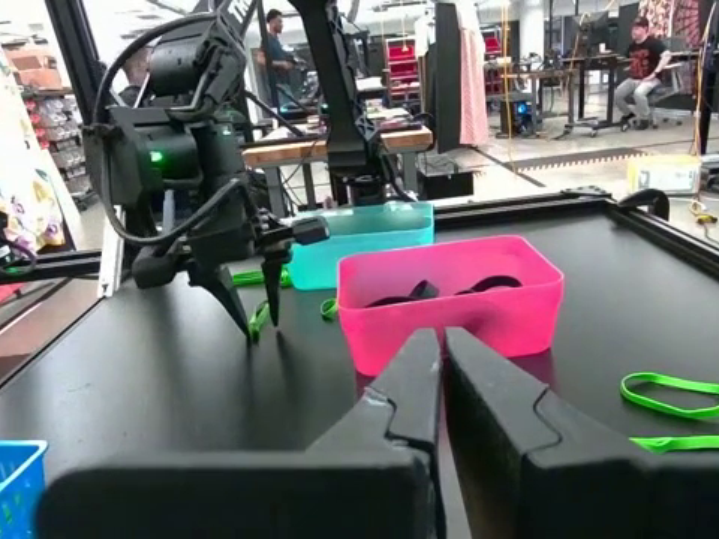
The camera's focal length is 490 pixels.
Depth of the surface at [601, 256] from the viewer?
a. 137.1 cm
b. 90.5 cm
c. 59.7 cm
c
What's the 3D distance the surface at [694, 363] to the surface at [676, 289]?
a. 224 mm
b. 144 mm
b
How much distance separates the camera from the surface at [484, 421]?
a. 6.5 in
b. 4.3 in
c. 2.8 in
c
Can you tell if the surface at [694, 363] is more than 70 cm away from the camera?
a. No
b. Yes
a
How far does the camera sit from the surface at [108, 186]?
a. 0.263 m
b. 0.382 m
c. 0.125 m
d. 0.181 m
b
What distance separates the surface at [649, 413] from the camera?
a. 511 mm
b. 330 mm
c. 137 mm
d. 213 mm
b
